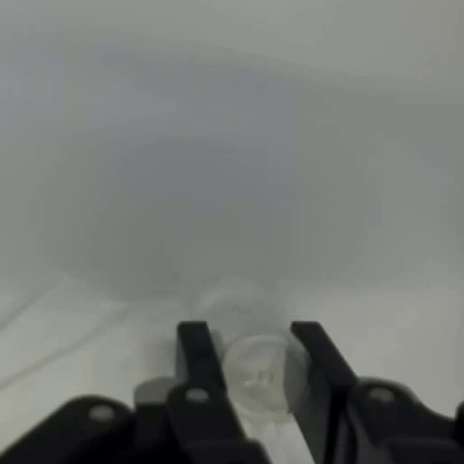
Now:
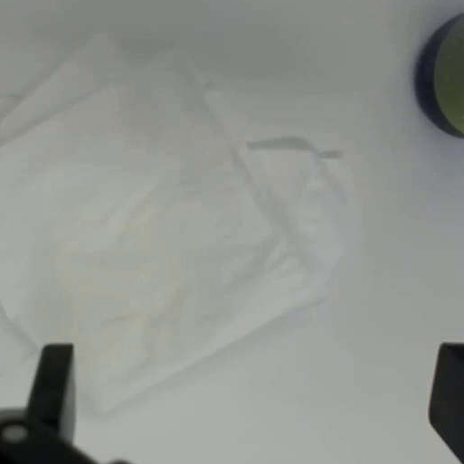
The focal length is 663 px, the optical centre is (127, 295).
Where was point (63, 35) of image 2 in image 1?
[15, 280]
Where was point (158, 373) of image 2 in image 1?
out of view
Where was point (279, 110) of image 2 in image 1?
hidden
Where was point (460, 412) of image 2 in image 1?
on the gripper
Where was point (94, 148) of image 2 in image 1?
hidden
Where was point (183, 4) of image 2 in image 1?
[184, 234]
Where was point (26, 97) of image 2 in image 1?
out of view
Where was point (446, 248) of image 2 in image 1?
out of view
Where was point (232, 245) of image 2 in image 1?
out of view
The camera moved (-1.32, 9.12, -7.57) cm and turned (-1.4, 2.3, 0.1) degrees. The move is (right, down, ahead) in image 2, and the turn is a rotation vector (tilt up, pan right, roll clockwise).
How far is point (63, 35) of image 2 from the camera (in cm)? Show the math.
Same point in image 1: (15, 280)
Lens distortion: small
Without the rotation = (15, 280) rotated by (1.4, -2.3, -0.1) degrees = (-13, 264)
Parallax in y = 264 - 35 = 229 px
Pixels from centre = 264 - 295 = -31 px
Depth = (focal length * move down - pixels from centre * move ahead) / parallax = (663 * 9.12 - (-31) * (-7.57)) / 229 = (6046.56 - 234.67) / 229 = 5811.89 / 229 = 25.4 cm
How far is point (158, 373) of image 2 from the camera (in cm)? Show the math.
Same point in image 1: out of view, so can't triangulate
Depth ~ 26.8 cm
